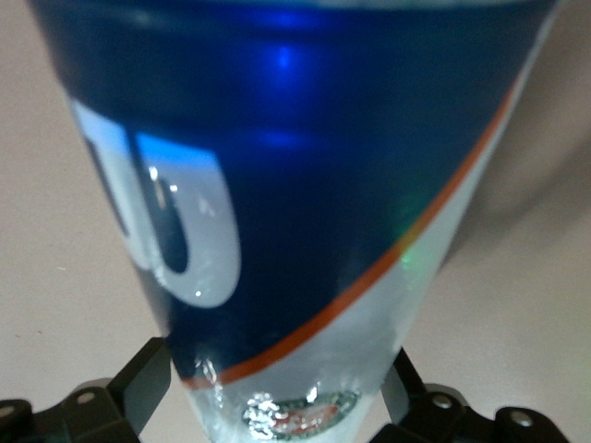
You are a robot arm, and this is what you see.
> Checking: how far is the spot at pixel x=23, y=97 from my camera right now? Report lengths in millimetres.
116 mm
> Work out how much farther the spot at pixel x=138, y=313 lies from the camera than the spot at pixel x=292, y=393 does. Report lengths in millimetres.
75 mm
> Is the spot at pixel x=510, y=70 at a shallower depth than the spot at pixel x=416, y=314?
yes
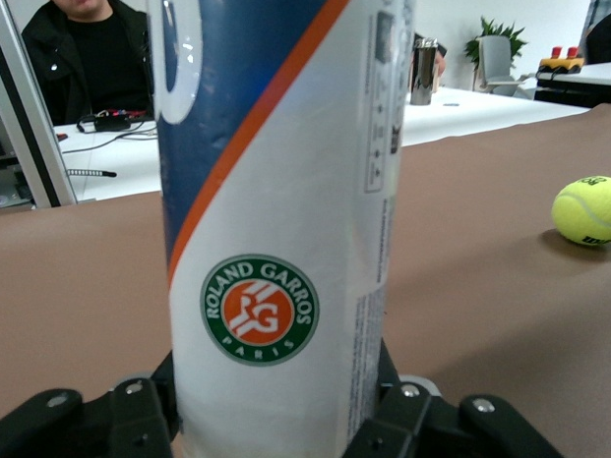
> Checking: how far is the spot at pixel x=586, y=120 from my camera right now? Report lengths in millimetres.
851 mm
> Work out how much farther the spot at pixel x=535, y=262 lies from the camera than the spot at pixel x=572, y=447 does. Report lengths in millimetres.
158 mm
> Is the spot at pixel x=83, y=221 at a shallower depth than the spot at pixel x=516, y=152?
yes
